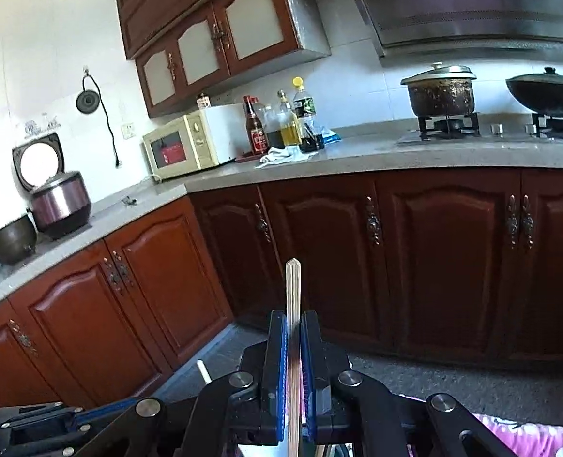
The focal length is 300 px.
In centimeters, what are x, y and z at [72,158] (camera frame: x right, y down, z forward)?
(-106.8, -37.5, 123.2)

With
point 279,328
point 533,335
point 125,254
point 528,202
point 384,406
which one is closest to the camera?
point 384,406

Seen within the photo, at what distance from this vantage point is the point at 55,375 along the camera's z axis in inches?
28.46

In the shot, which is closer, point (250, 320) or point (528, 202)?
point (528, 202)

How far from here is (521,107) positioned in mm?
825

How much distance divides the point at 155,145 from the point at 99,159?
1.046 feet

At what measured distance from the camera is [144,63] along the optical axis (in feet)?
4.752

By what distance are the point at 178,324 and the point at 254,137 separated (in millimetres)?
869

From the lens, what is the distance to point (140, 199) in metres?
1.111

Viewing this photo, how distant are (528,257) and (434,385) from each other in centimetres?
56.1

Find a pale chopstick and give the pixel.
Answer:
(293, 288)

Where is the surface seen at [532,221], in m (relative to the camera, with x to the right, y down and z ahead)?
(0.625, -0.028, 0.553)

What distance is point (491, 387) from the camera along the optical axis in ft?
2.413

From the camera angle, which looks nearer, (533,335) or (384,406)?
(384,406)

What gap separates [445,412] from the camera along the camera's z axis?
5.7cm

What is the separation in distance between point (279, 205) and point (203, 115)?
632 mm

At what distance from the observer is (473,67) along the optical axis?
0.871 metres

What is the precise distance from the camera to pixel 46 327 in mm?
725
